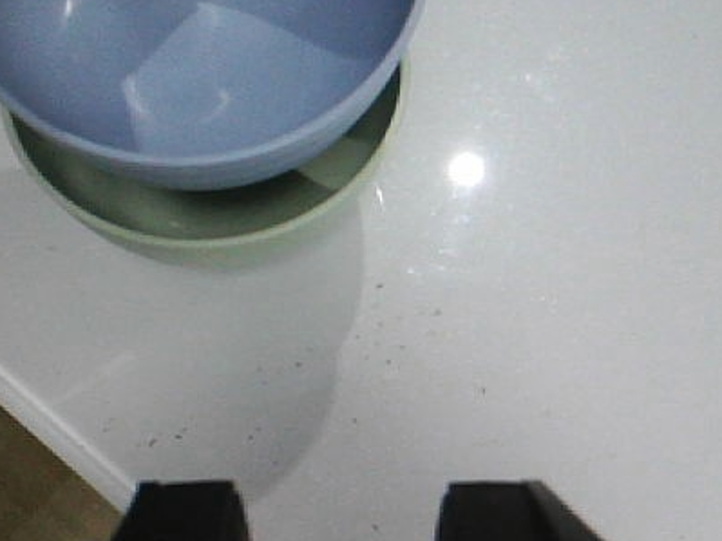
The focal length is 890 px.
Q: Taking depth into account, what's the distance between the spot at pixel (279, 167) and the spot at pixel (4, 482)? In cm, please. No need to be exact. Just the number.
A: 84
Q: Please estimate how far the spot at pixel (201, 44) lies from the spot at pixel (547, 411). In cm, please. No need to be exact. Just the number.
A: 19
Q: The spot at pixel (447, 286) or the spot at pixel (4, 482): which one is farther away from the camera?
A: spot at pixel (4, 482)
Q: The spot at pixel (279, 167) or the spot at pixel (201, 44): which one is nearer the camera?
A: spot at pixel (279, 167)
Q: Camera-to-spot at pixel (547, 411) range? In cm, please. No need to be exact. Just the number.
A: 32
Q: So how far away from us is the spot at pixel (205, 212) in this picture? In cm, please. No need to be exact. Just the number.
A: 33
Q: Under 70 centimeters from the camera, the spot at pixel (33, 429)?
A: yes
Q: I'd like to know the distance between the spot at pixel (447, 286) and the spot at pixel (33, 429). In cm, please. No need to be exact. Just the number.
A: 16
